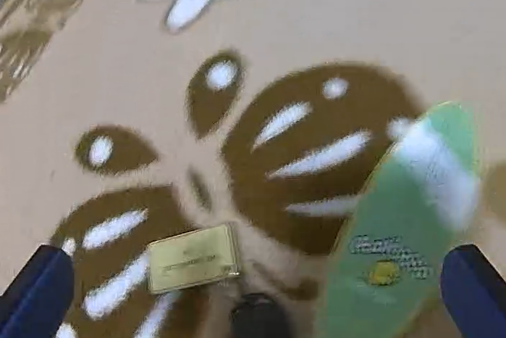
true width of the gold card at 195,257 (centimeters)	3
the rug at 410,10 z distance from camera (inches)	11
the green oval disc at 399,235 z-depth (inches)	8
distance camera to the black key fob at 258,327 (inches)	8
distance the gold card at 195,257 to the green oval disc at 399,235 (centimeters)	11
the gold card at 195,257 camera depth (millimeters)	228
